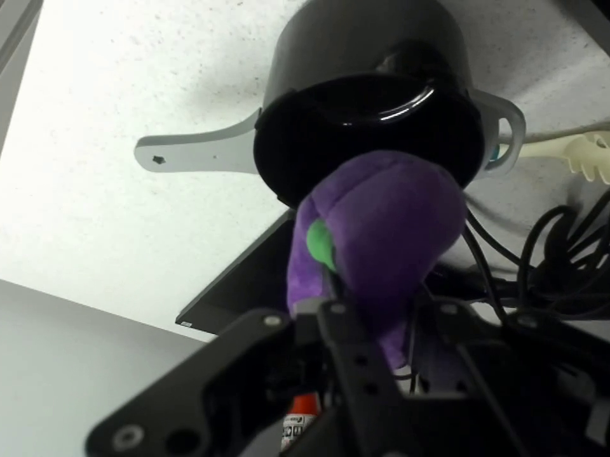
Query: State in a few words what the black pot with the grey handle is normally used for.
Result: Cooking food
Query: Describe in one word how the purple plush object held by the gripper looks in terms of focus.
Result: Blurry
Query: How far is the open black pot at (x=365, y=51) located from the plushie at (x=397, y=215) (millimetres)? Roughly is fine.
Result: 101 mm.
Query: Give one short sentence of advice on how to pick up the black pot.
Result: Grip it firmly by its long grey handle and keep it level.
